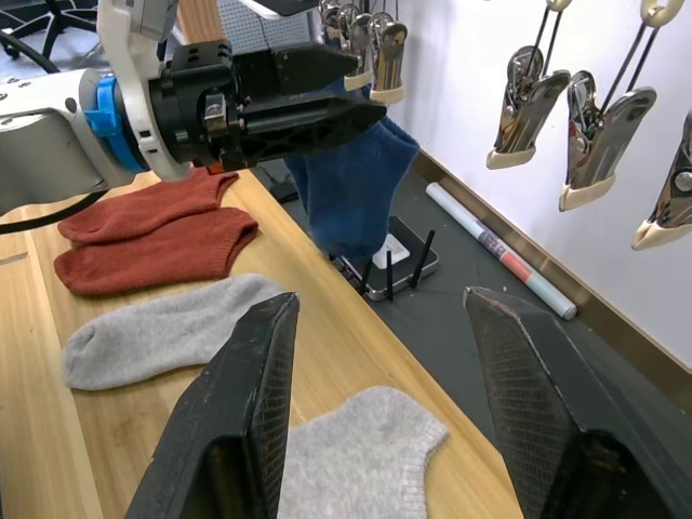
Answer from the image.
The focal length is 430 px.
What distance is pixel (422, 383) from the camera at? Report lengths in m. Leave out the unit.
0.330

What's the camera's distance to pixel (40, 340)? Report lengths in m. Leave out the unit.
0.359

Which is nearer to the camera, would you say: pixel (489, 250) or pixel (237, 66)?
pixel (237, 66)

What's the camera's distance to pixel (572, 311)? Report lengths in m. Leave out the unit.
1.206

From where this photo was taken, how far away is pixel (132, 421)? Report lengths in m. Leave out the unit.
0.313

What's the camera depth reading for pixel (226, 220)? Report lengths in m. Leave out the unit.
0.449

